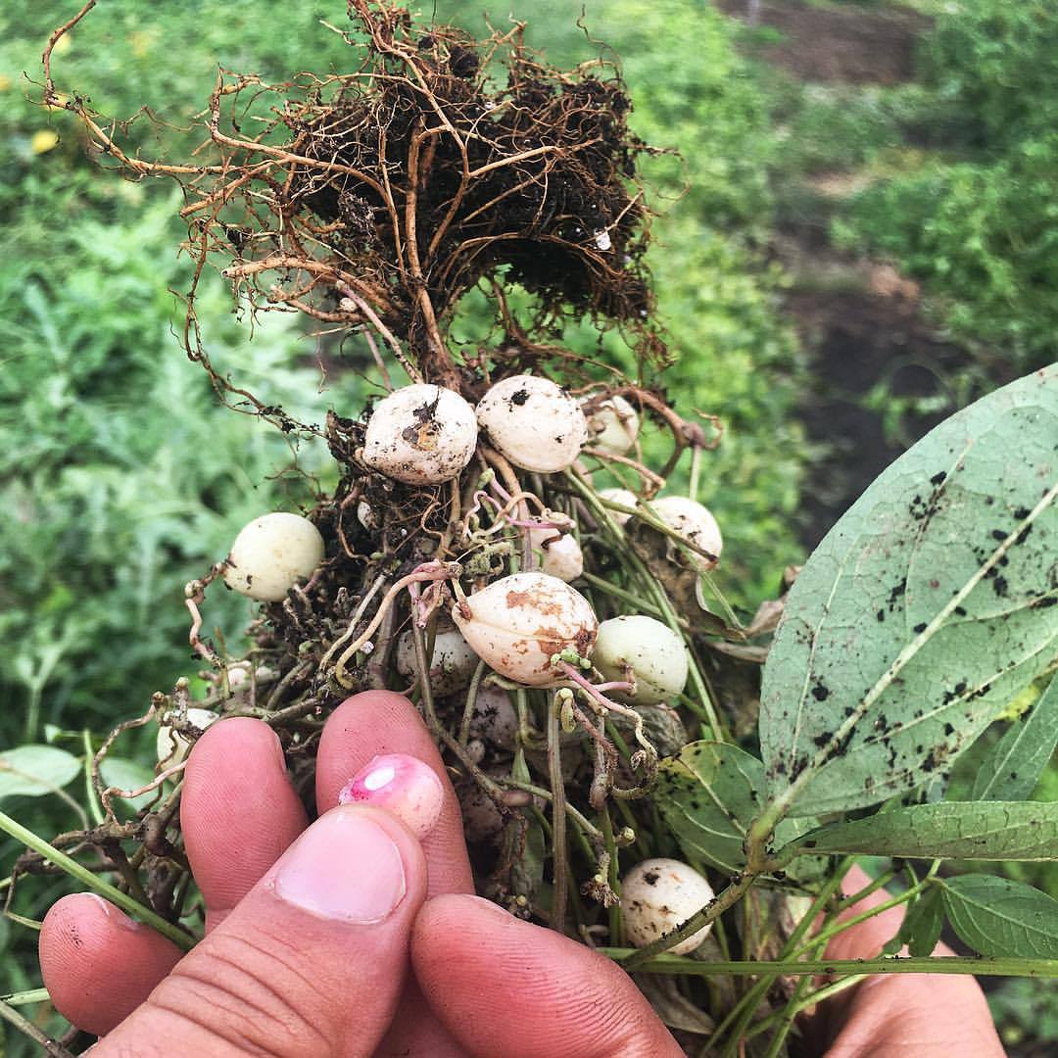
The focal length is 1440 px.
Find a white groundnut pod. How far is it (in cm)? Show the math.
Position in the image: (527, 625)
Endpoints: (456, 623), (598, 626)
Size in the image = sqrt((598 - 456)^2 + (626 - 623)^2) = 142 px
Real size ≈ 2.1 cm
Distance = focal length * real size / size in the image = 1440 * 2.1 / 142 = 21.3 cm
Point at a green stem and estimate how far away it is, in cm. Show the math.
Position in the image: (555, 821)
Endpoints: (553, 702), (559, 931)
Size in the image = sqrt((559 - 553)^2 + (931 - 702)^2) = 229 px
Real size ≈ 3.4 cm
Distance = focal length * real size / size in the image = 1440 * 3.4 / 229 = 21.4 cm
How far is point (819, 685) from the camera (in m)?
0.21
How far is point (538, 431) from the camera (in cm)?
23.1
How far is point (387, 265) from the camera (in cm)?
24.3
